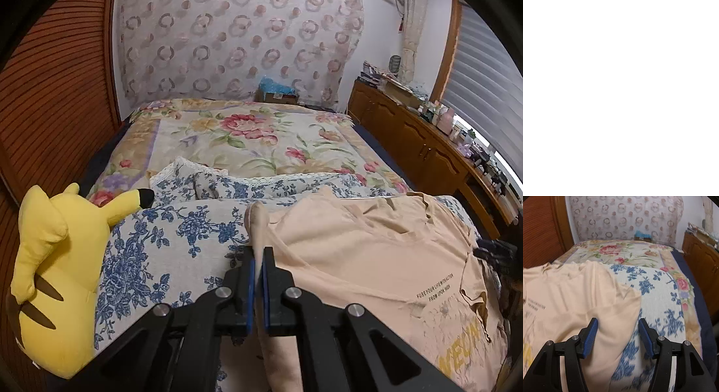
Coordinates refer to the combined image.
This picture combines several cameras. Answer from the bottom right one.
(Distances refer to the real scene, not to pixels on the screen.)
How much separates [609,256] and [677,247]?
1618mm

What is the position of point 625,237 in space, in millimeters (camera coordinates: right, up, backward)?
(110, 1172, -1676)

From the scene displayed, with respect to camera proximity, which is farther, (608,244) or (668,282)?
(608,244)

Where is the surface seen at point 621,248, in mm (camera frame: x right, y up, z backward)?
(15, 532, -987)

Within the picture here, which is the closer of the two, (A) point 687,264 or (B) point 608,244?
(A) point 687,264

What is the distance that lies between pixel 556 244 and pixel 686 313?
1510mm

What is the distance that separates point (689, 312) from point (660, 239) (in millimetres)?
1678

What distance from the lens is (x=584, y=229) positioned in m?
1.603

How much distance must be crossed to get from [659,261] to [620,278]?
2.359ft

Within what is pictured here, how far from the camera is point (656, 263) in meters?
0.740

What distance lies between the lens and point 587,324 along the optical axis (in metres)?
0.121

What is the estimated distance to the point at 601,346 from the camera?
0.100m

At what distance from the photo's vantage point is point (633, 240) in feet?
3.771

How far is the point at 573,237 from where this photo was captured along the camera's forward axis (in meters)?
1.716

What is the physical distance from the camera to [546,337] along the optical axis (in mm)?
105

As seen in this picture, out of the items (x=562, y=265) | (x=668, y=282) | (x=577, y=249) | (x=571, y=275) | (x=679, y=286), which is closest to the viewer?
(x=668, y=282)

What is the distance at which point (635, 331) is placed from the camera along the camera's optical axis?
0.398ft
